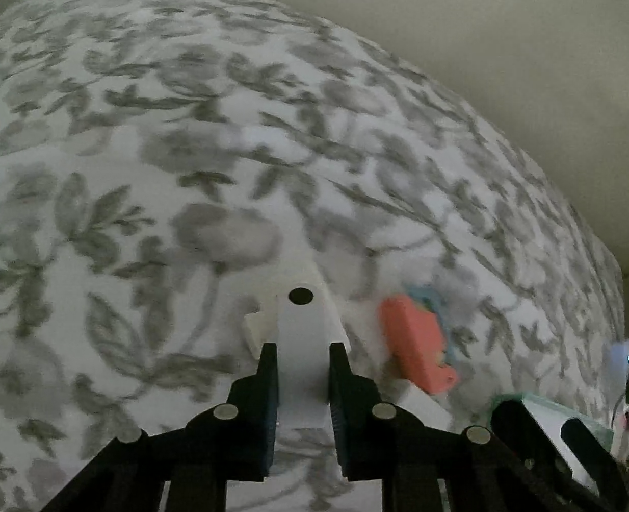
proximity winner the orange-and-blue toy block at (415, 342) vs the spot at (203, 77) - the orange-and-blue toy block at (415, 342)
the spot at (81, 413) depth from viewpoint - 124 mm
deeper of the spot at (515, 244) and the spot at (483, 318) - the spot at (515, 244)
